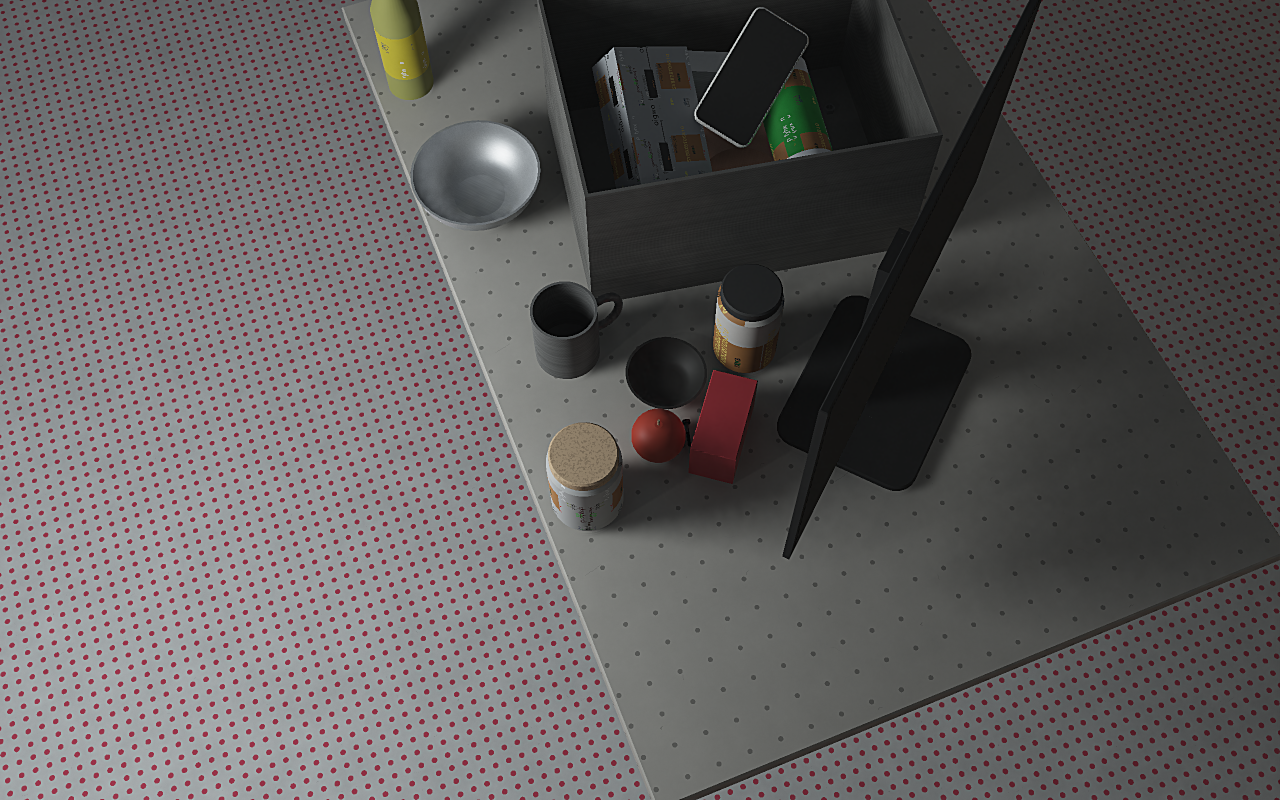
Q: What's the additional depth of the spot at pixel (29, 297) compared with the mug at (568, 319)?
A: About 0.91 metres.
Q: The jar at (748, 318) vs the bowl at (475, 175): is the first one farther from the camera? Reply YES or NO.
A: NO.
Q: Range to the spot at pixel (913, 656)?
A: About 1.44 metres.
